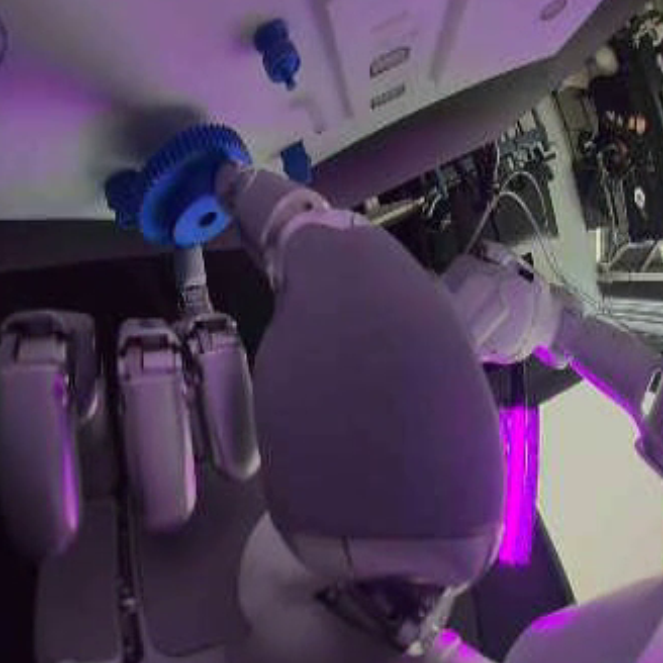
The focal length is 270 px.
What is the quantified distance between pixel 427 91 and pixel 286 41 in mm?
149

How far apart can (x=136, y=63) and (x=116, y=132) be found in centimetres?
3.4

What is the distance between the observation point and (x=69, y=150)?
65 millimetres

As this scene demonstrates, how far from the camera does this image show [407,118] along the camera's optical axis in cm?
22.6

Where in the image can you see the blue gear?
(191, 184)

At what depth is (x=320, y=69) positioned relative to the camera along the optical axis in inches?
4.41

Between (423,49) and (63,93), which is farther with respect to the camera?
(423,49)

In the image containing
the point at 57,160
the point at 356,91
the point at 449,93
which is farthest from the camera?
the point at 449,93

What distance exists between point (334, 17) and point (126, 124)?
0.093 meters

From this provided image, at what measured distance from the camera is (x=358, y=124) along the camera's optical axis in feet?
0.636

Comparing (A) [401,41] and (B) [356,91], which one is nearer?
(A) [401,41]

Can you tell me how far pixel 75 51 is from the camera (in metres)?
0.036

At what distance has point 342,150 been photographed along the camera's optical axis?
0.785 feet

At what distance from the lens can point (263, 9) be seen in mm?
65

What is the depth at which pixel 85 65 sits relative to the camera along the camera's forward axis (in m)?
0.043

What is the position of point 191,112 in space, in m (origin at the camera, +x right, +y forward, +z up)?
(-0.061, 0.095, 0.081)

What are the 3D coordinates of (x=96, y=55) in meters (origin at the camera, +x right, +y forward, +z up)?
(-0.067, 0.042, 0.067)

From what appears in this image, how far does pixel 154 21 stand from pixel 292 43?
2.04 inches
